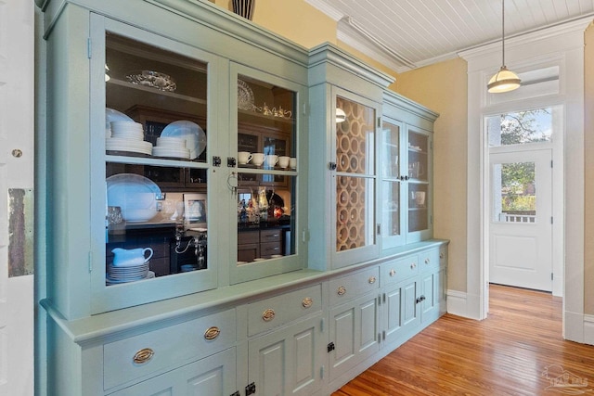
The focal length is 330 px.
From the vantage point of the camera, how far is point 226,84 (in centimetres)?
177

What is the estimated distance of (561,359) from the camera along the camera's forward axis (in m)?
2.75

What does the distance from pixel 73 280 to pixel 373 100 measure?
2.29 meters

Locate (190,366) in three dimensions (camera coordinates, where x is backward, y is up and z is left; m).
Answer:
(-1.49, -0.76, 0.48)

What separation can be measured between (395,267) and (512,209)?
3026mm

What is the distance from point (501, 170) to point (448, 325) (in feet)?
8.73

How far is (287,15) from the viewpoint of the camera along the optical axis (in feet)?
8.50

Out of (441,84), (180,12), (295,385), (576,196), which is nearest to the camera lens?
(180,12)

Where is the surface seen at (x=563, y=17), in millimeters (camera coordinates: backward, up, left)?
(-3016, 1653, -2437)

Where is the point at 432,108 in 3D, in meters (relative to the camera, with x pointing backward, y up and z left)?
(-4.00, 1.09, -1.63)

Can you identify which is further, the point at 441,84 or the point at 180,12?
the point at 441,84

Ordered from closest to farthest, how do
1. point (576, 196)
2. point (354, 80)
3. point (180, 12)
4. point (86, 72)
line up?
point (86, 72) → point (180, 12) → point (354, 80) → point (576, 196)

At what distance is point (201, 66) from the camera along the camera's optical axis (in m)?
1.69

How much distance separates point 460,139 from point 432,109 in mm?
500

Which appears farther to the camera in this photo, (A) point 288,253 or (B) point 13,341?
(A) point 288,253

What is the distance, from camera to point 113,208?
1.46 m

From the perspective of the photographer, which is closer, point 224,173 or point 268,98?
point 224,173

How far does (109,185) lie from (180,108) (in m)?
0.53

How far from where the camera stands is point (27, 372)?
138 centimetres

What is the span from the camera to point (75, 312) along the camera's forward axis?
1296 millimetres

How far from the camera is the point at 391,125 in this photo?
327 cm

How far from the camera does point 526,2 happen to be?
2.77m

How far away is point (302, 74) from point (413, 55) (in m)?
2.25
